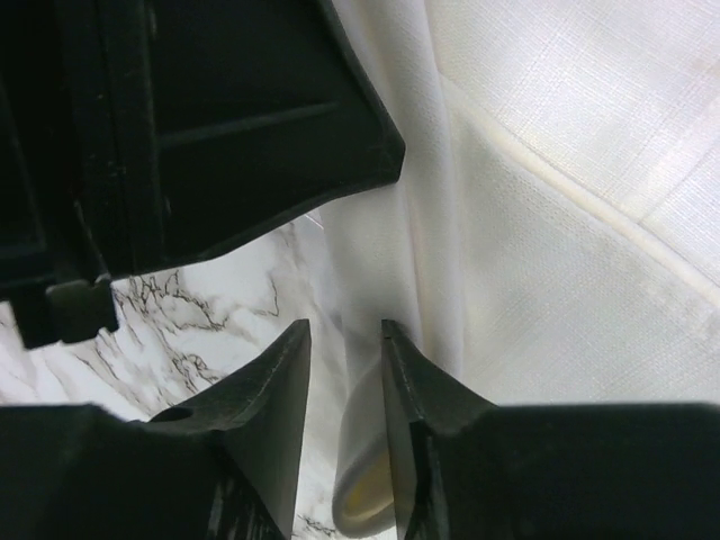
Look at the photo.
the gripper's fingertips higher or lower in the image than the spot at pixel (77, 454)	Higher
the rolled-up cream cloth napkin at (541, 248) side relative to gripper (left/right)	Right
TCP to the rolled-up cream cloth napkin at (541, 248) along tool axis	14 mm
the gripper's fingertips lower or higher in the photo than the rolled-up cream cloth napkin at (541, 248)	Lower
